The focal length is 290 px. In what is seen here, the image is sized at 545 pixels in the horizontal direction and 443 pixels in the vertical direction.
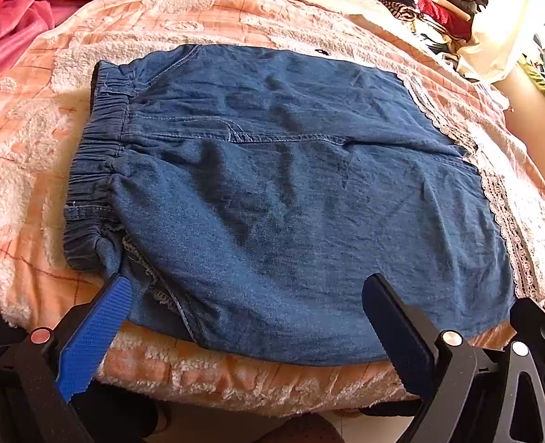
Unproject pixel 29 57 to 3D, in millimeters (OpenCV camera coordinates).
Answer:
(-337, -227, 239)

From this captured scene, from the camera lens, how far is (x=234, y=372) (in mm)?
173

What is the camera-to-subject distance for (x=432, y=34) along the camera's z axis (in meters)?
1.334

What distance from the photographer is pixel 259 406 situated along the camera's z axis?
198mm

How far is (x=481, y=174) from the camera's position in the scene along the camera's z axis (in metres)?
0.314

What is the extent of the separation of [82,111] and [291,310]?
257 millimetres

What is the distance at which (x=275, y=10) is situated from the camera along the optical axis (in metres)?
0.465

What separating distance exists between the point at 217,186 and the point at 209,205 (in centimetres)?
1.5

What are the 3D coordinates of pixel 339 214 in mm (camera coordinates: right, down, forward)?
(53, -5, 220)

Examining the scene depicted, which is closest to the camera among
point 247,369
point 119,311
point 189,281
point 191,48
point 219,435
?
point 119,311

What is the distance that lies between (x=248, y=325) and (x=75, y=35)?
1.402 ft

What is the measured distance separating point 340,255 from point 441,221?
0.409 feet

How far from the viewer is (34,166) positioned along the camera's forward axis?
171 mm

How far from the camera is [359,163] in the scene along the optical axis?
24.5 cm

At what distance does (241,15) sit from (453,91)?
0.483 m

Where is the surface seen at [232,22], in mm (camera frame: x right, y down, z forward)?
(-63, -347, 408)

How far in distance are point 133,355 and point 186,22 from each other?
0.496 meters

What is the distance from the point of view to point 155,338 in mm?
161

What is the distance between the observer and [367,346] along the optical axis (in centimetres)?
18.1

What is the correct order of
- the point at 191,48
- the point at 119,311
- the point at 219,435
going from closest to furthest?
1. the point at 119,311
2. the point at 191,48
3. the point at 219,435

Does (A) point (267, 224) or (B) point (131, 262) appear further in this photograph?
(A) point (267, 224)

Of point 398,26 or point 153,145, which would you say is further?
point 398,26

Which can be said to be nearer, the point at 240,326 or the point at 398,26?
the point at 240,326
